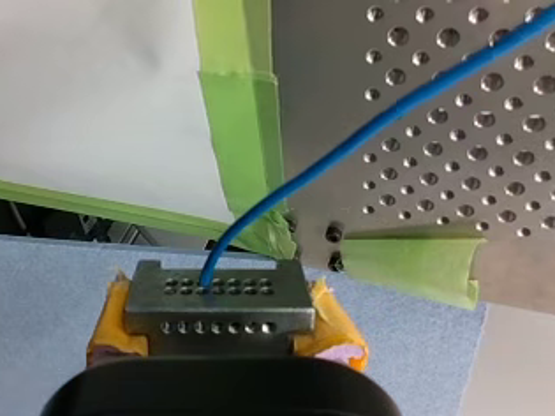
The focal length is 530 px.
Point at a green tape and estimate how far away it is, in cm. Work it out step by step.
Location: (420, 267)
Edges: (347, 273), (469, 273)
Span in the image = 469 − 347 = 122 px
Real span ≈ 7.6 cm
Distance from the camera = focal length × real span ÷ span in the image = 530 × 7.6 ÷ 122 = 33.0 cm
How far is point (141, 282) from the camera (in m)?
0.12
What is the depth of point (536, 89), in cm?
22.9
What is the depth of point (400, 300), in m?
0.39
